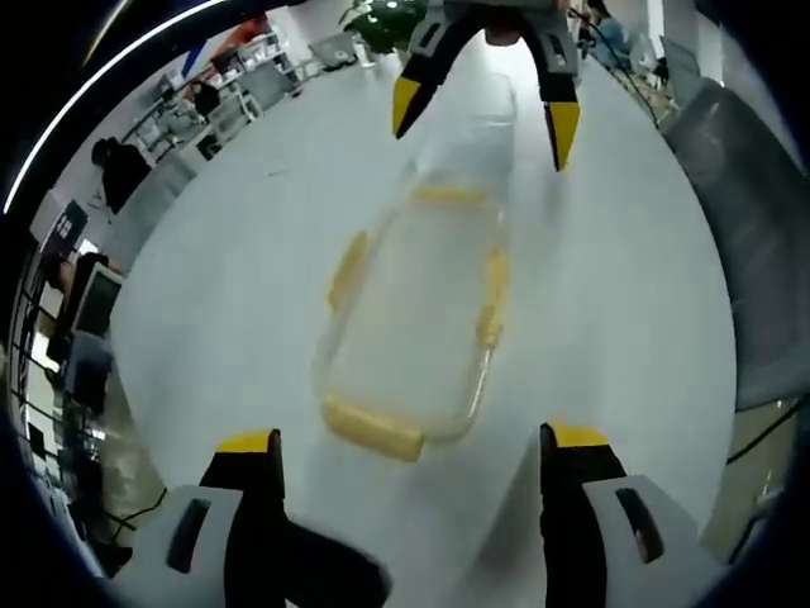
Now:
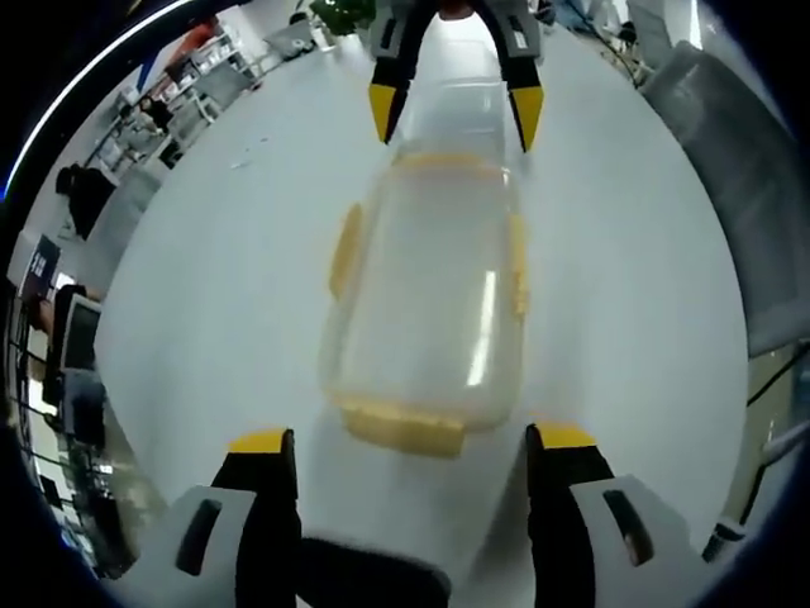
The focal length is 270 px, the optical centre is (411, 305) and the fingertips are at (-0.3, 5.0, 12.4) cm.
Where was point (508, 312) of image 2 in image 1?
[480, 341]
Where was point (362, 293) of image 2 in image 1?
[357, 310]
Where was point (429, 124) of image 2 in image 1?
[445, 157]
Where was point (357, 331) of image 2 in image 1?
[348, 342]
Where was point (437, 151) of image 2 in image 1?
[448, 185]
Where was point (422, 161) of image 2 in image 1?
[431, 195]
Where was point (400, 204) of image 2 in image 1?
[405, 232]
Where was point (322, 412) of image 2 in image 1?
[311, 411]
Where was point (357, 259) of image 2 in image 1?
[357, 278]
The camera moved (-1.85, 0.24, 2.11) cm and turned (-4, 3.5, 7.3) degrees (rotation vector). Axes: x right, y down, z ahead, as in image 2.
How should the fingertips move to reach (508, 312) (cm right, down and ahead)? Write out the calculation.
Same point in image 1: (480, 341)
Lens distortion: small
With the camera's turn undone = (480, 341) rotated by (4, -3.5, -7.3) degrees = (465, 314)
Shift in x = 465 − 508 = -43 px
Pixels from centre = 465 − 411 = 54 px
Depth = (focal length × move right − pixels from centre × move ahead) / shift = (270 × (-1.85) − 54 × 2.11) / (-43) = (-499.5 − 113.94) / (-43) = -613.44 / (-43) = 14.3 cm
Right of the camera ≈ 5.3 cm
Down from the camera ≈ 0.4 cm
From the fingertips = (right, down, depth) − fingertips = (5.3, 0.4, 14.3) − (-0.3, 5.0, 12.4) = (5.6, -4.6, 1.9) cm
Between the fingers? no
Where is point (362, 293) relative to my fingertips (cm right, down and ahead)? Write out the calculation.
Same point in image 1: (357, 310)
Lens distortion: small
With the camera's turn undone = (357, 310) rotated by (4, -3.5, -7.3) degrees = (340, 299)
Shift in x = 340 − 362 = -22 px
Pixels from centre = 340 − 411 = -71 px
Depth = (focal length × move right − pixels from centre × move ahead) / shift = (270 × (-1.85) − (-71) × 2.11) / (-22) = (-499.5 − (-149.81)) / (-22) = -349.69 / (-22) = 15.9 cm
Right of the camera = (x − centre x) × depth / focal length = (362 − 411) × 15.9 / 270 = -2.9 cm
Down from the camera = (y − centre y) × depth / focal length = (293 − 305) × 15.9 / 270 = -0.7 cm
From the fingertips = (right, down, depth) − fingertips = (-2.9, -0.7, 15.9) − (-0.3, 5.0, 12.4) = (-2.6, -5.7, 3.5) cm
Between the fingers? no
